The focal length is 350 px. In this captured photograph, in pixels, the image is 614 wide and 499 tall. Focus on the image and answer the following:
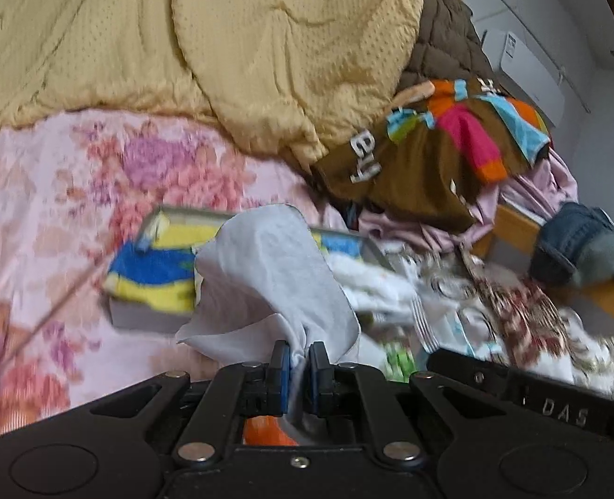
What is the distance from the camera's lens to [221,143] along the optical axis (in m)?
0.655

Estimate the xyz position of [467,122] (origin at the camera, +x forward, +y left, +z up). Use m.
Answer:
(0.587, -0.304, 0.244)

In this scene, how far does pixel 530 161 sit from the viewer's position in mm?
569

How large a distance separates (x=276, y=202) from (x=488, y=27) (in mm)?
1620

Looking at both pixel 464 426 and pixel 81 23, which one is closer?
pixel 464 426

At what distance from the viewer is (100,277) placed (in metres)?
0.341

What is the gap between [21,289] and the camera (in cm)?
25.1

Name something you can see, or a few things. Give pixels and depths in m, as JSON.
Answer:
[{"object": "yellow quilt", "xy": [212, 38], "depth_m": 0.721}, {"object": "floral pink bedspread", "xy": [39, 234], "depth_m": 0.345}, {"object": "pale grey cloth", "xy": [270, 279], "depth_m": 0.164}, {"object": "shallow box", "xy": [142, 314], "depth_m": 0.307}]

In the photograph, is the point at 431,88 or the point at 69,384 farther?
the point at 431,88

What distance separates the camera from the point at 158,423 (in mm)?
67

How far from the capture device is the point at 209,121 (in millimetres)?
664

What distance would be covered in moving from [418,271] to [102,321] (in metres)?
0.470

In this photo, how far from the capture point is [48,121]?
47.7cm

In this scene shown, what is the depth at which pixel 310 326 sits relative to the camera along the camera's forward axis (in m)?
0.154

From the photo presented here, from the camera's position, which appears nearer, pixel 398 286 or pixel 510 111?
pixel 398 286

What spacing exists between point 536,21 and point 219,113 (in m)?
2.133

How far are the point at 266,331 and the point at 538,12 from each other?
2491 mm

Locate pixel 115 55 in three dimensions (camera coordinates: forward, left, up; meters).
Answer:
(0.584, 0.403, 0.422)
